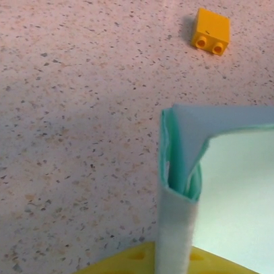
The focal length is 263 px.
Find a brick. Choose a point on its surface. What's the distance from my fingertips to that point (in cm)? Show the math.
Where the fingertips would meet: pixel (165, 257), depth ~ 9.3 cm
Brick: pixel (211, 31), depth ~ 23.0 cm
Forward = object depth - fingertip depth = 23.0 - 9.3 = 13.7 cm
Right of the fingertips ~ 4.2 cm
Down from the fingertips ~ -14.9 cm
Total distance = sqrt(forward**2 + right**2 + down**2) = sqrt(13.7**2 + 4.2**2 + (-14.9)**2) = 20.7 cm
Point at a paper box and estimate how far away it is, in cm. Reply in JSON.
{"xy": [176, 222], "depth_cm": 4.8}
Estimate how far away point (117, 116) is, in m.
0.175
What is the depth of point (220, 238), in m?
0.102
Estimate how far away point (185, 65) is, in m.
0.221
